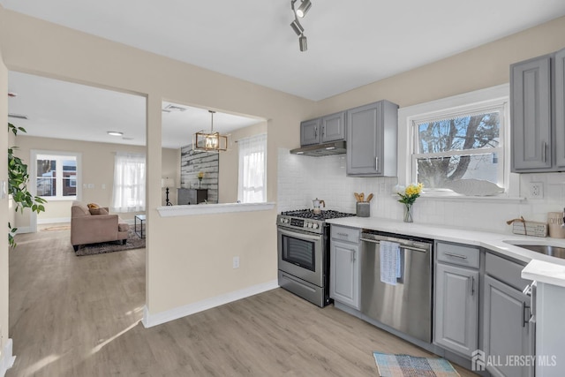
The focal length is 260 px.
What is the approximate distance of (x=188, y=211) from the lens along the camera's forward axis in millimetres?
2699

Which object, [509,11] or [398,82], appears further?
[398,82]

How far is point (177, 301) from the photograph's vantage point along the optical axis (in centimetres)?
266

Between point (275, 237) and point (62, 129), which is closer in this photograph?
point (275, 237)

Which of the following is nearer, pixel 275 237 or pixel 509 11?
pixel 509 11

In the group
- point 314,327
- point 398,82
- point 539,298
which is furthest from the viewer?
point 398,82

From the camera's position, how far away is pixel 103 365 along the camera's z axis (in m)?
1.95

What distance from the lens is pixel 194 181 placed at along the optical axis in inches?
315

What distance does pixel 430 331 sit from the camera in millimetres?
2059

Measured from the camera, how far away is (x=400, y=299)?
7.38ft

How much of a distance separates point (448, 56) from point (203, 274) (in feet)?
10.7

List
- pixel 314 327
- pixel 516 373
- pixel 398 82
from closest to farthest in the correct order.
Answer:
pixel 516 373
pixel 314 327
pixel 398 82

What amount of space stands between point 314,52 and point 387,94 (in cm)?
107

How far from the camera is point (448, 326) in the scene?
1.96 metres

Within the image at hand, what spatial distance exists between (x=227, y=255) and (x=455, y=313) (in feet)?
7.17

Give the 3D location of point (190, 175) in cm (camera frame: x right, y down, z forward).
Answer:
(-289, -41, 829)

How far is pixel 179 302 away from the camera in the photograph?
8.78ft

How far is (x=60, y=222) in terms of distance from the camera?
7.76 meters

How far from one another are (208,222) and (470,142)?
2.72 m

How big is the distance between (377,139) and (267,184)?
1448 millimetres

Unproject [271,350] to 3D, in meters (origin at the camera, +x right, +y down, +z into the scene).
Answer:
(-0.09, 1.31, 2.13)

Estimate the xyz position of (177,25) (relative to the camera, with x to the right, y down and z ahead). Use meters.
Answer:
(-0.83, -1.28, 2.07)

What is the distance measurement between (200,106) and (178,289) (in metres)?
1.90
